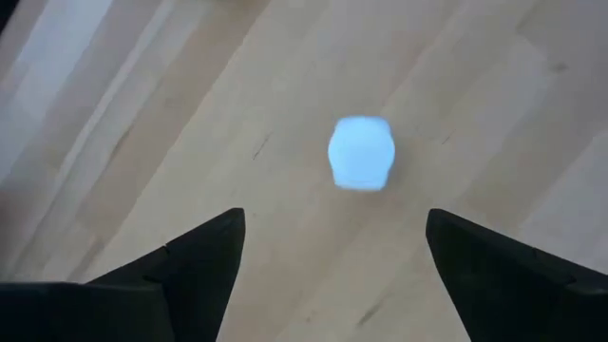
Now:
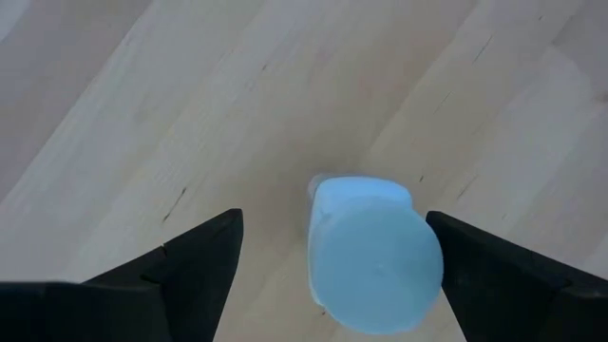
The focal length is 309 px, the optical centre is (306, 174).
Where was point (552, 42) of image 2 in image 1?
[515, 30]
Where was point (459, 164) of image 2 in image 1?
[444, 119]
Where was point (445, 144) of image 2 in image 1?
[433, 105]
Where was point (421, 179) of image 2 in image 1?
[416, 129]
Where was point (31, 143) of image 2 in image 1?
[185, 113]
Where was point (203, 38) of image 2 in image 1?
[278, 47]
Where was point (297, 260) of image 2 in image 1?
[333, 182]
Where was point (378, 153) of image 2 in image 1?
[386, 112]
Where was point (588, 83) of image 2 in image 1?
[546, 57]
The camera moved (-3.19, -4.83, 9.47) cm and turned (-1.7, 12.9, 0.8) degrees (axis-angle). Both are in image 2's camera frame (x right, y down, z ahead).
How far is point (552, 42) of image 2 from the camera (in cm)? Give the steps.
In image 1: (515, 30)
Lens distortion: small
Corrected for the turn = (515, 30) rotated by (1.7, -12.9, -0.8) degrees = (426, 33)
Shift in x = 426 - 552 = -126 px
Pixels from centre = 426 - 306 = 120 px
Depth = (focal length × move right - pixels from centre × move ahead) / shift = (309 × (-3.19) - 120 × 9.47) / (-126) = (-985.71 - 1136.4) / (-126) = -2122.11 / (-126) = 16.8 cm
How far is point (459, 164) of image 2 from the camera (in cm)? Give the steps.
In image 1: (444, 119)
Lens distortion: small
Corrected for the turn = (444, 119) rotated by (1.7, -12.9, -0.8) degrees = (367, 112)
Shift in x = 367 - 459 = -92 px
Pixels from centre = 367 - 306 = 61 px
Depth = (focal length × move right - pixels from centre × move ahead) / shift = (309 × (-3.19) - 61 × 9.47) / (-92) = (-985.71 - 577.67) / (-92) = -1563.38 / (-92) = 17.0 cm
